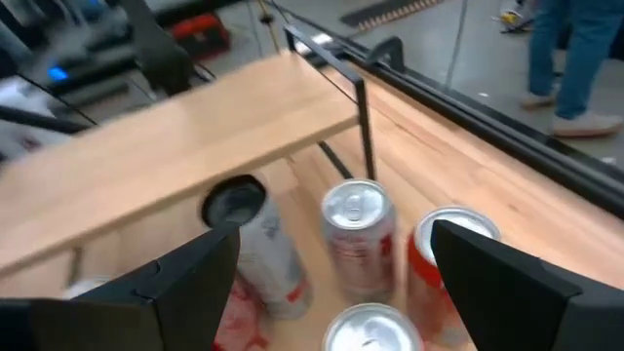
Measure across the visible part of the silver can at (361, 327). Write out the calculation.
Real span ≈ 5.1 cm
Edges: (329, 327), (413, 327)
Span in pixels = 413 - 329 = 84 px
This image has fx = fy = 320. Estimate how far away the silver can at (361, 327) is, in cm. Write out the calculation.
Depth = focal length × real span / span in pixels = 320 × 5.1 / 84 = 19.4 cm
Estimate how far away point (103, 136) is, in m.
0.380
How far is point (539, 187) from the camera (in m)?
0.369
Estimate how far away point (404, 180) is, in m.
0.420
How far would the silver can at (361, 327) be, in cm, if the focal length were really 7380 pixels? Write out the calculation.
Depth = focal length × real span / span in pixels = 7380 × 5.1 / 84 = 448.1 cm
